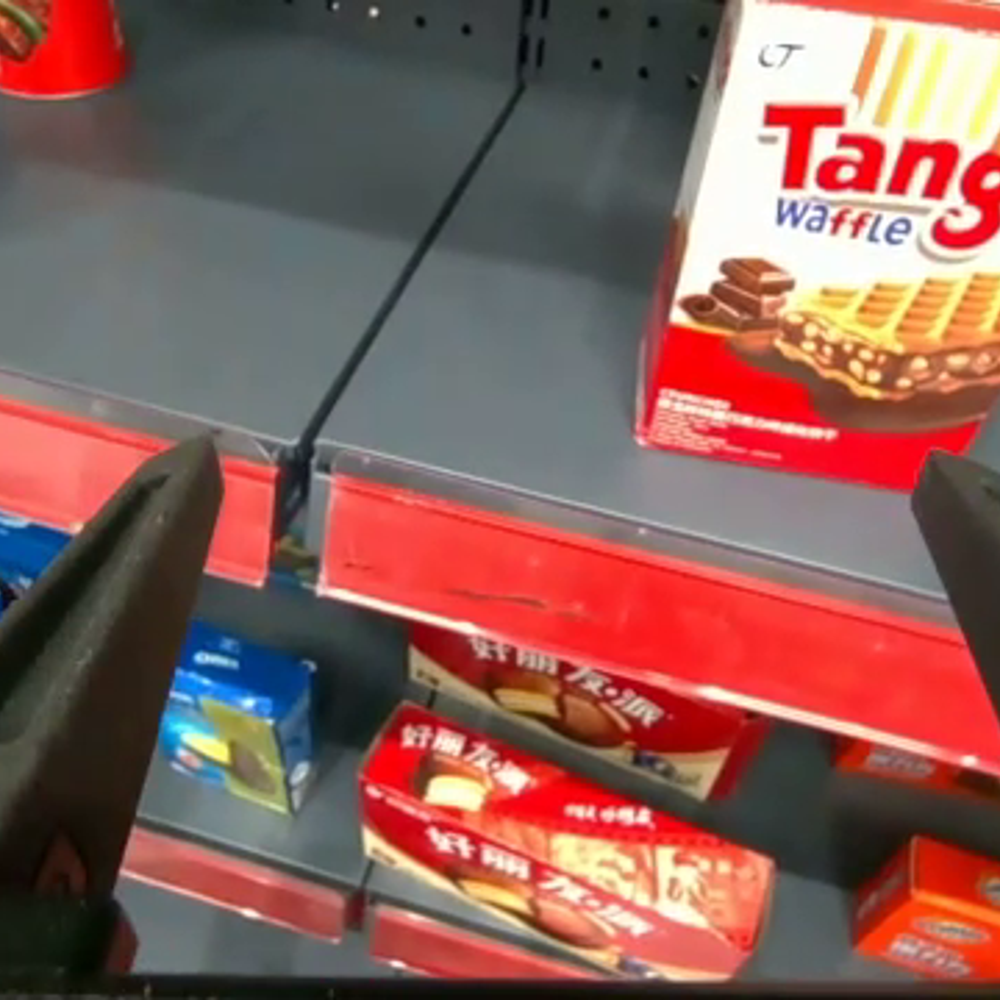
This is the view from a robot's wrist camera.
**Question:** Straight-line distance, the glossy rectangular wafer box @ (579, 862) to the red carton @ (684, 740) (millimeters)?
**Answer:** Around 135 millimeters.

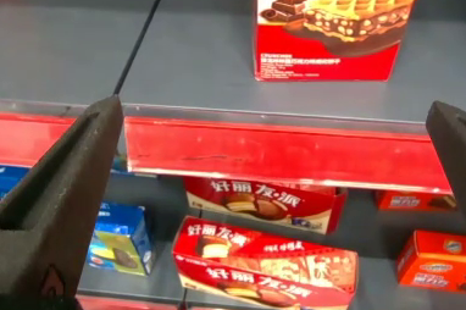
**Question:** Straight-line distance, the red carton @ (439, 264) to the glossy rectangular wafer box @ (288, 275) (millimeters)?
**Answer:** Around 208 millimeters.

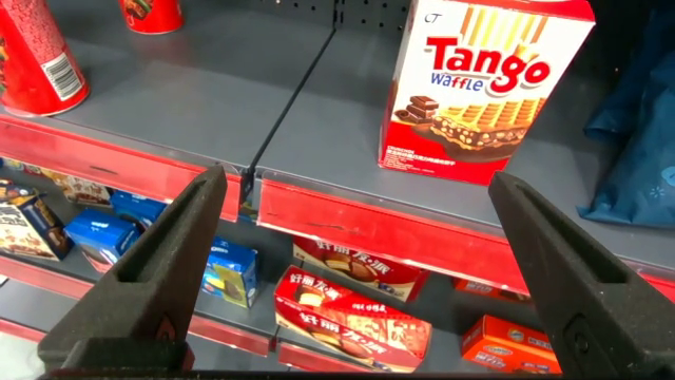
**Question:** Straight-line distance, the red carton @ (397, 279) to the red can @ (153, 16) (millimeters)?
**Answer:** Around 533 millimeters.

